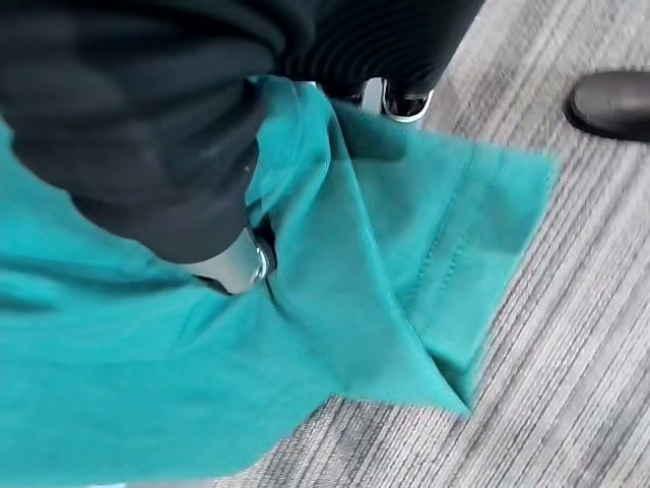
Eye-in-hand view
[request] Which lies at a shorter distance from the camera: pixel x=81, y=295 or pixel x=213, y=453?
[reply] Pixel x=81, y=295.
[request] Hey, which is nearer the camera, pixel x=208, y=303 or pixel x=328, y=456?
[reply] Pixel x=208, y=303.
[request] Pixel x=244, y=189 or pixel x=287, y=390: which one is farther away from the camera?
[reply] Pixel x=287, y=390.
[request] Estimate how far from the lens pixel x=455, y=332 is. A rough figure will do. Don't use digits.
[reply] Twelve centimetres.
[request] How much is the distance from pixel x=455, y=332 to pixel x=81, y=295? A rough figure will do. Don't use digits.
[reply] Thirteen centimetres.
[request] How far is pixel x=287, y=390 away from pixel x=244, y=189? A rough figure will do. Don't use digits.
[reply] Ten centimetres.
